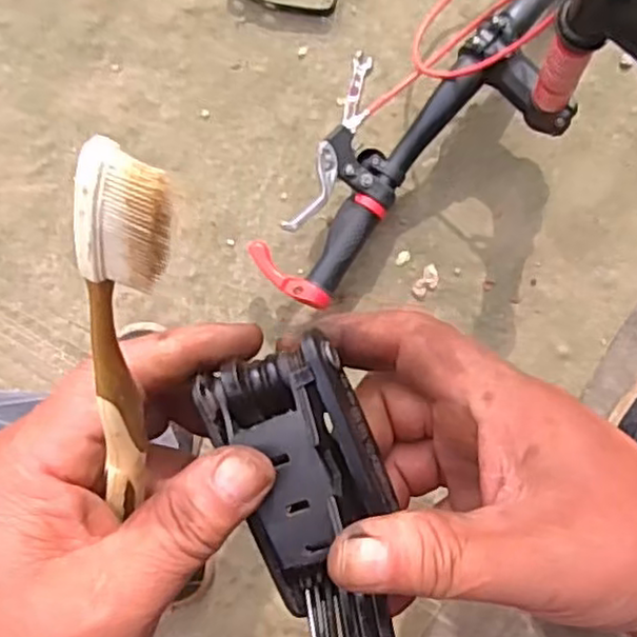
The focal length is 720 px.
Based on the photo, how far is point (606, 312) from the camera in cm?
71.2

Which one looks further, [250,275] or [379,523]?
[250,275]

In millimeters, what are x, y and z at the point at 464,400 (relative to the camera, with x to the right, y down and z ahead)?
(46, 26, 217)

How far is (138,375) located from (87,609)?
2.69 inches

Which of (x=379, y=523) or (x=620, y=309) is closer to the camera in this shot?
(x=379, y=523)

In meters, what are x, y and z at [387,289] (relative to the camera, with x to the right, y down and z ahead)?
(0.073, -0.025, 0.731)

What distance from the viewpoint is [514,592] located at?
18.0 centimetres

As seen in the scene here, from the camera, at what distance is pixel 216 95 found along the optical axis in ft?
2.46

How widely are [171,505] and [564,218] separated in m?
0.61

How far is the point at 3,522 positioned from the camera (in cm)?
19.8

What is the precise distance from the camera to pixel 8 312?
75.1 cm

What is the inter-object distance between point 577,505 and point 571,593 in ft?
0.08

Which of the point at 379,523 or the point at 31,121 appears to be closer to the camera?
the point at 379,523

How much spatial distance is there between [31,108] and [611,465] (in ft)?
2.32

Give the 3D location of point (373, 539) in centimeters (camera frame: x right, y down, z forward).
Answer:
(1.5, 6.0, 18.5)

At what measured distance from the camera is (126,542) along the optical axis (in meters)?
0.20

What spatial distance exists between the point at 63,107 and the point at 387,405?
618 mm

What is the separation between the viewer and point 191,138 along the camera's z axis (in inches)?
29.10

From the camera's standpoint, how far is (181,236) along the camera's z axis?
73.9cm

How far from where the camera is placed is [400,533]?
18.7 centimetres

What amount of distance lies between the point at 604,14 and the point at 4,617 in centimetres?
51.5
